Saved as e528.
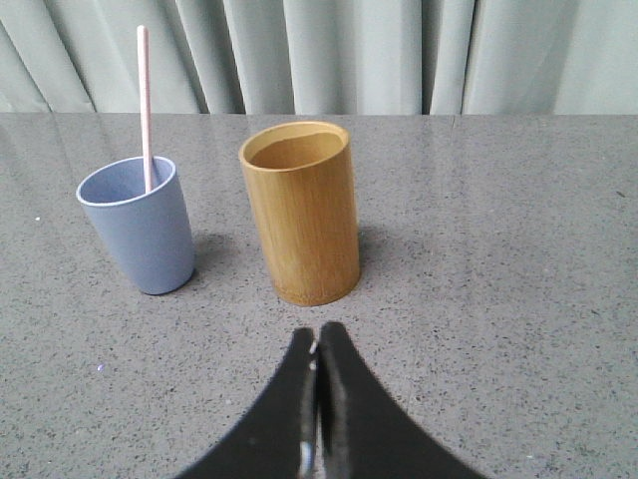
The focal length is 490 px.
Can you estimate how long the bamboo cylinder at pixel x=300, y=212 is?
0.148 metres
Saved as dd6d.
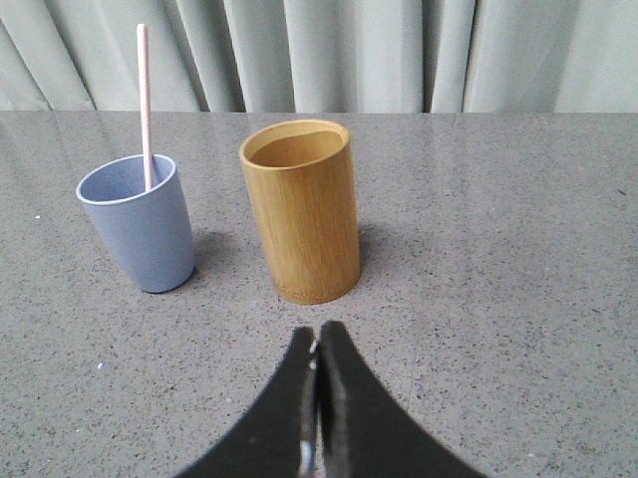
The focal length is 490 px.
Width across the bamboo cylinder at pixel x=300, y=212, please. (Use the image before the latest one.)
0.076 metres
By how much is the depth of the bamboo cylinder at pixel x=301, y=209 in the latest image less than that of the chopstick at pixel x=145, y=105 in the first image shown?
0.064 metres
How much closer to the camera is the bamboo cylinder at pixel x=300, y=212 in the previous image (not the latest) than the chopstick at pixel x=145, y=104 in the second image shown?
0.062 metres
